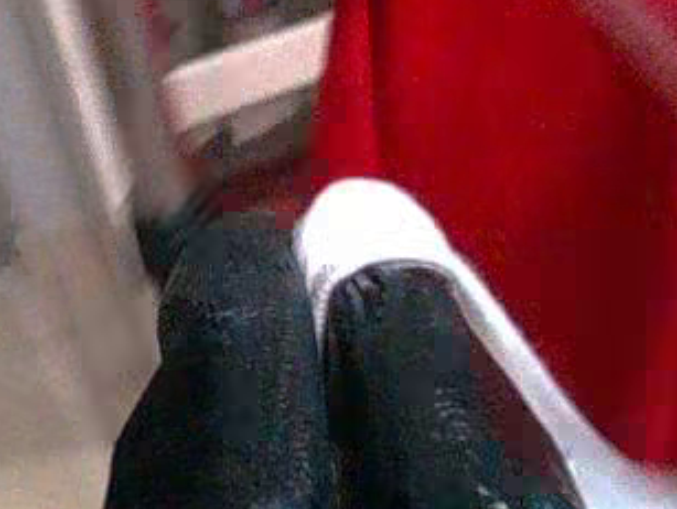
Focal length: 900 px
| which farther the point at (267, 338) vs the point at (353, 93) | The point at (353, 93). |
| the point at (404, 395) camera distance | 7 cm. |
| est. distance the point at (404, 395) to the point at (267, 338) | 1 cm. |
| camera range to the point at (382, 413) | 7 cm. |
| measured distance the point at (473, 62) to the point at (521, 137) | 5 cm. |
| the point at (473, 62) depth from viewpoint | 44 cm. |
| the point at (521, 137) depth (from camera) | 46 cm. |
